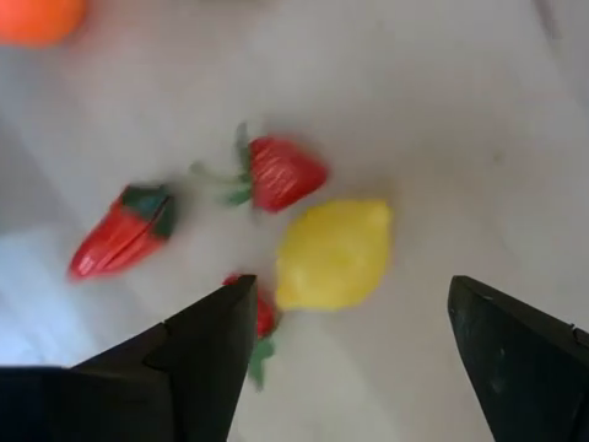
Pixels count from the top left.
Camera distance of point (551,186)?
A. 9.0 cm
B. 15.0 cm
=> B. 15.0 cm
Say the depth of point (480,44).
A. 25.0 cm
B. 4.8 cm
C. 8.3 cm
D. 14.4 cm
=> D. 14.4 cm
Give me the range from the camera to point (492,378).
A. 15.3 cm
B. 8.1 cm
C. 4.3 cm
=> B. 8.1 cm
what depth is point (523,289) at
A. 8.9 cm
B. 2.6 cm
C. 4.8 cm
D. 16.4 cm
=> D. 16.4 cm
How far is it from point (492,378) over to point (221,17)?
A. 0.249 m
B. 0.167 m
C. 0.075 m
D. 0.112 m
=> B. 0.167 m
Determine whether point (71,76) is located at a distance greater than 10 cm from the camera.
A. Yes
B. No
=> A. Yes
